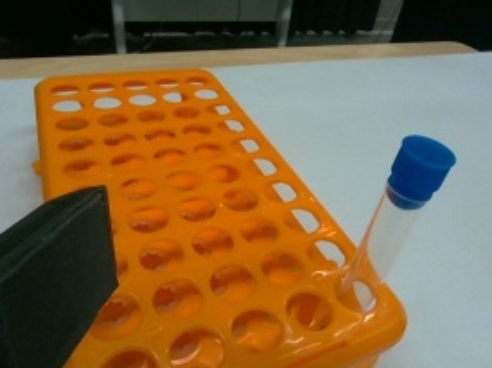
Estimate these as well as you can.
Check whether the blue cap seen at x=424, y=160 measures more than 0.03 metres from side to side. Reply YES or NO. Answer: NO.
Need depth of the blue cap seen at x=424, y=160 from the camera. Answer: Approximately 0.112 metres.
